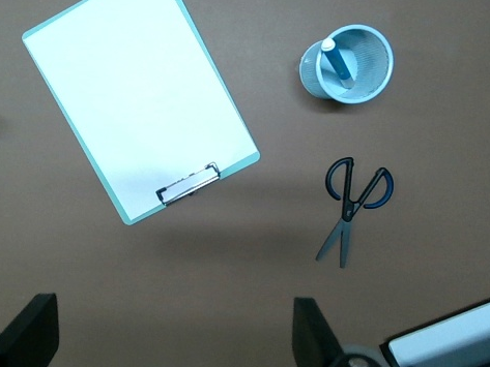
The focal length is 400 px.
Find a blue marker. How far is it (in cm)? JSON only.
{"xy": [328, 46], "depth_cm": 43.8}
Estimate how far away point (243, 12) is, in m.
0.548
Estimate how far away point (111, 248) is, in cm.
59.5
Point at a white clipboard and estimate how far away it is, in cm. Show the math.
Pixel: (123, 60)
Edge pixels: (72, 128), (211, 58)
Apparent size = sqrt((211 - 72)^2 + (128 - 58)^2) = 156 px
Real size: about 22.0 cm
Distance = focal length * real size / apparent size = 400 * 22.0 / 156 = 56.4 cm
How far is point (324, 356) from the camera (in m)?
0.114
